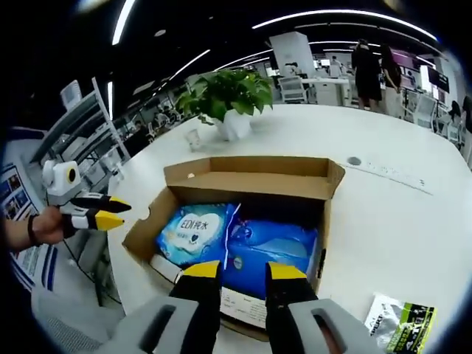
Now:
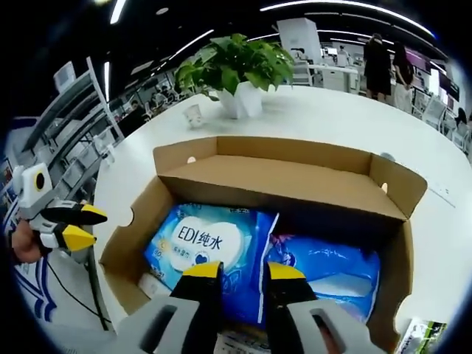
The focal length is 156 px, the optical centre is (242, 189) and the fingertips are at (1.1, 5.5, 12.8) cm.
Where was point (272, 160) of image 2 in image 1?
[251, 173]
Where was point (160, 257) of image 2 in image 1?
[167, 242]
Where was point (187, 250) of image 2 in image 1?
[186, 233]
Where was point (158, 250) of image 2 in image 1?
[166, 238]
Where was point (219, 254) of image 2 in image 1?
[206, 232]
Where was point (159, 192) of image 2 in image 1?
[168, 197]
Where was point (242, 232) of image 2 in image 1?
[220, 217]
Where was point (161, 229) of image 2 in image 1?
[169, 224]
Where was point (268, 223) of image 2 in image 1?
[233, 209]
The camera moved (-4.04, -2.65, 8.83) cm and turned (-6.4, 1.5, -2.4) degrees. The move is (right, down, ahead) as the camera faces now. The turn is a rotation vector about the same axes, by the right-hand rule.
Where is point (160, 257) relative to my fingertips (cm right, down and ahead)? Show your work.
Match in image 1: (167, 242)
Lens distortion: too large to triangulate
Depth by eye ≈ 17.2 cm
Right of the camera ≈ -10.9 cm
Down from the camera ≈ 8.9 cm
From the fingertips = (right, down, depth) − fingertips = (-10.9, 8.9, 17.2) − (1.1, 5.5, 12.8) = (-12.0, 3.4, 4.4) cm
Between the fingers? no
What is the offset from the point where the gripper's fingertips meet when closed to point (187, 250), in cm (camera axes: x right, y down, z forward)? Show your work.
Match in image 1: (186, 233)
Lens distortion: small
With the camera's turn undone = (186, 233) rotated by (6.4, -1.5, 2.4) degrees = (181, 213)
Disparity in y = 213 − 250 = -37 px
Pixels from centre = 213 − 189 = 24 px
Depth = (focal length × move down − pixels from centre × move ahead) / disparity = (156 × (-2.65) − 24 × 8.83) / (-37) = (-413.4 − 211.92) / (-37) = -625.32 / (-37) = 16.9 cm
Right of the camera ≈ -6.6 cm
Down from the camera ≈ 7.3 cm
From the fingertips = (right, down, depth) − fingertips = (-6.6, 7.3, 16.9) − (1.1, 5.5, 12.8) = (-7.7, 1.8, 4.1) cm
Between the fingers? no
